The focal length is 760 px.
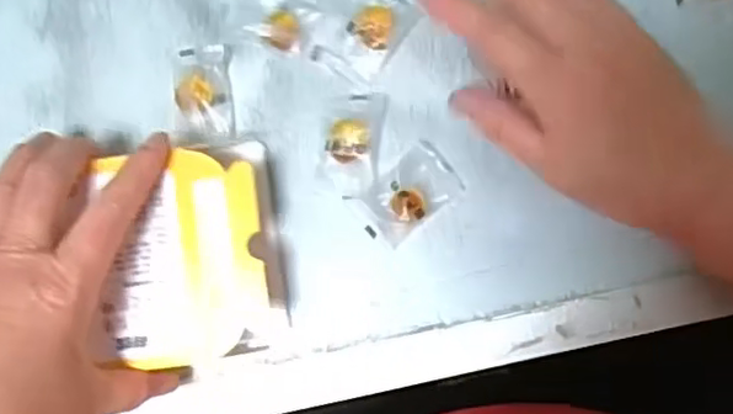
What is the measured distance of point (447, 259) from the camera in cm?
39.8

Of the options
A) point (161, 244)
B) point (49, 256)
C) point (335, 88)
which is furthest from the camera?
point (335, 88)

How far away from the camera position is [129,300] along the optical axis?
1.216ft

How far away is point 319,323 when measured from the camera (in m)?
0.40

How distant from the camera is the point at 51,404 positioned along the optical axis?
12.50 inches

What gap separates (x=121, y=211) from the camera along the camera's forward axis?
0.34m

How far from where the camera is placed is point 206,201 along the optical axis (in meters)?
0.37

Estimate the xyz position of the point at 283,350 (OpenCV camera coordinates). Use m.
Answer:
(-0.044, 0.076, 0.401)

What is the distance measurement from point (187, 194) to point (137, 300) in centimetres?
5.8

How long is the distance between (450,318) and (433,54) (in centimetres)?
13.9

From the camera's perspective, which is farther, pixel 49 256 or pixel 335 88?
pixel 335 88

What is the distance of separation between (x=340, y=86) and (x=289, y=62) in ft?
0.10

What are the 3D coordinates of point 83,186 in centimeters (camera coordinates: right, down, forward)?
(-13.8, -1.0, 37.0)

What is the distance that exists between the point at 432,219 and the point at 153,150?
14.5 centimetres

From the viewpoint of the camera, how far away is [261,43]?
0.41 m

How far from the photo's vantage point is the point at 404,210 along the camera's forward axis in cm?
38.8

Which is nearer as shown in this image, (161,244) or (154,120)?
(161,244)

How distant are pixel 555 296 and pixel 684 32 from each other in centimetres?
15.1

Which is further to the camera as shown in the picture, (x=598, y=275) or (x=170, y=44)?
(x=170, y=44)

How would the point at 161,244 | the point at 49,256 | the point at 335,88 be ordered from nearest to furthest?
the point at 49,256
the point at 161,244
the point at 335,88

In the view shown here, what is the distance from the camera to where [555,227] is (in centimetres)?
39.2

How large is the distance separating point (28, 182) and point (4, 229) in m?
0.02

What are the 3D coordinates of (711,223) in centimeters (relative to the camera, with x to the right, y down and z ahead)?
(15.2, 0.7, 33.5)
